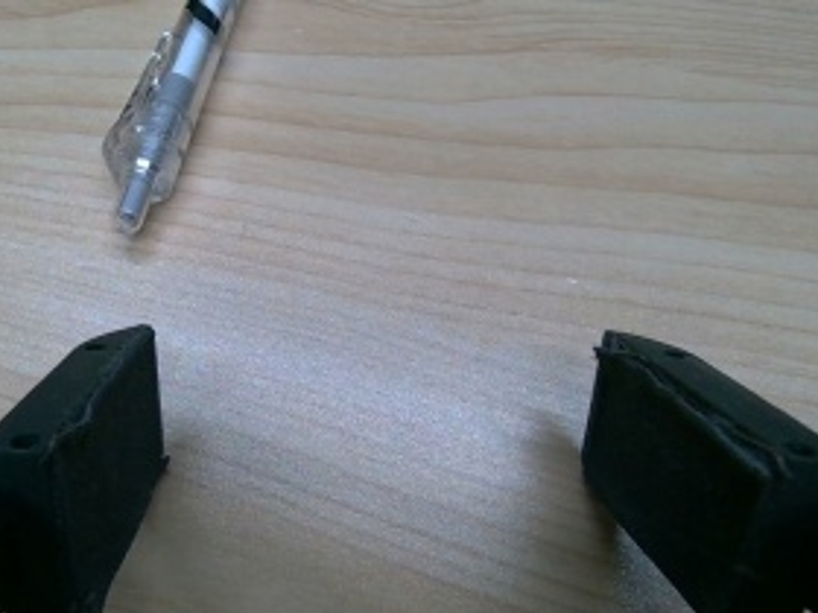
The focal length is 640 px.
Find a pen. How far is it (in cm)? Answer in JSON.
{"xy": [150, 132], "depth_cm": 12.6}
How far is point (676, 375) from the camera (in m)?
0.075
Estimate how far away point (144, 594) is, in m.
0.095
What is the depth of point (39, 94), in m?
0.145
